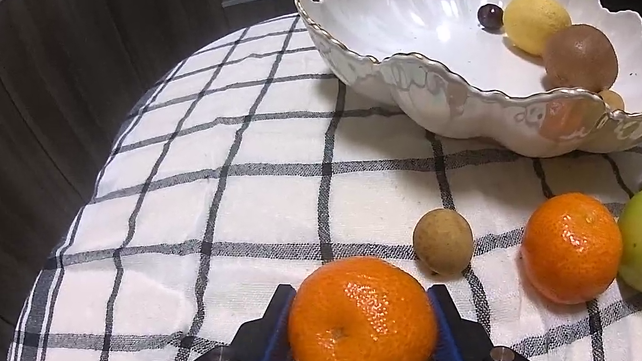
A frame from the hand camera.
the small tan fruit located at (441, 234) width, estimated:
2.4 centimeters.
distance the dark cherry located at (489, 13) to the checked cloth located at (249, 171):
25.3 centimeters.
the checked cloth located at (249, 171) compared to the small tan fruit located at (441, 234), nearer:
The small tan fruit.
